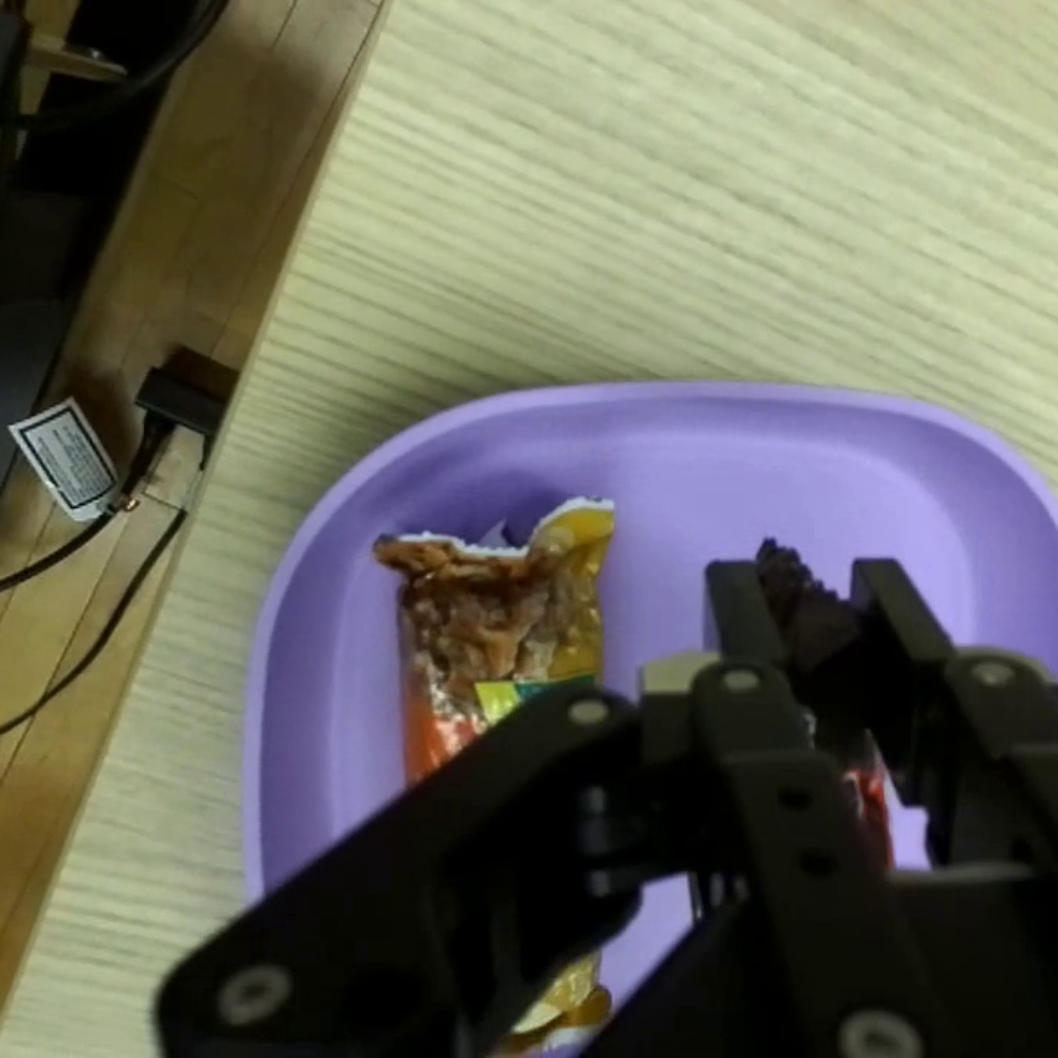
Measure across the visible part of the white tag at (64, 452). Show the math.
Real size ≈ 9.2 cm
Opposite edges: (39, 412), (103, 512)
Apparent size = √((103 − 39)² + (512 − 412)²) = 119 px
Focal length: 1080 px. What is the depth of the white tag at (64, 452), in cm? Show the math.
Distance = focal length × real size / apparent size = 1080 × 9.2 / 119 = 83.5 cm
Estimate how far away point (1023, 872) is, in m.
0.100
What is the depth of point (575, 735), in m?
0.116
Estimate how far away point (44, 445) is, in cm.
83.3
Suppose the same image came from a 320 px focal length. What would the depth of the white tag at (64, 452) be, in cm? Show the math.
Distance = focal length × real size / apparent size = 320 × 9.2 / 119 = 24.7 cm
